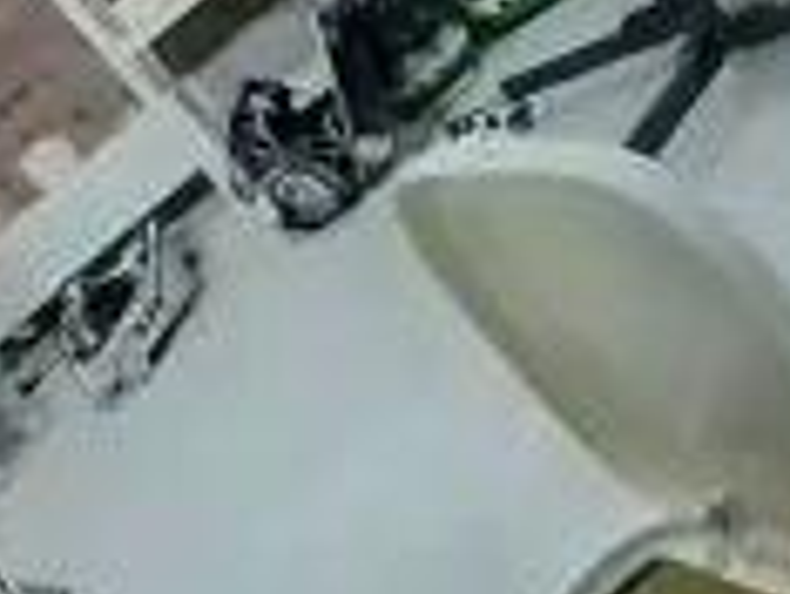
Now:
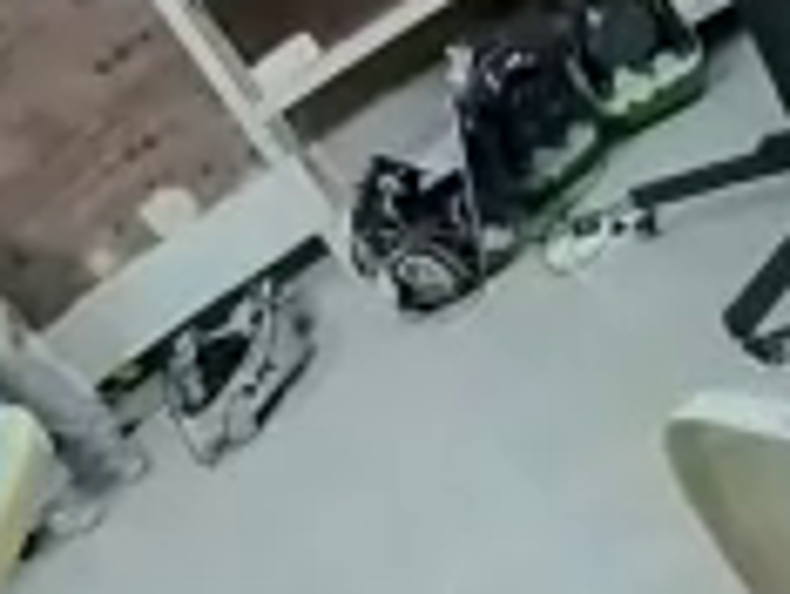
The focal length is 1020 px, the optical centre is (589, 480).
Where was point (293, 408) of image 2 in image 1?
[186, 343]
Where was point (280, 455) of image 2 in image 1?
[176, 391]
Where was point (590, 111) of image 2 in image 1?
[460, 13]
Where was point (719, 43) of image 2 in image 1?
out of view
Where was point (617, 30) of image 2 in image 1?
out of view
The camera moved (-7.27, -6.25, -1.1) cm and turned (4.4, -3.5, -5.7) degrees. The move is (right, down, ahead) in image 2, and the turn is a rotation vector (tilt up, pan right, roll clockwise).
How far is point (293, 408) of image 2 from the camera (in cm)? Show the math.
Same point in image 1: (186, 343)
Lens distortion: too large to triangulate
Depth by eye ≈ 253.8 cm
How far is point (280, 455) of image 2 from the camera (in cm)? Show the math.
Same point in image 1: (176, 391)
Lens distortion: too large to triangulate
Depth by eye ≈ 232.9 cm
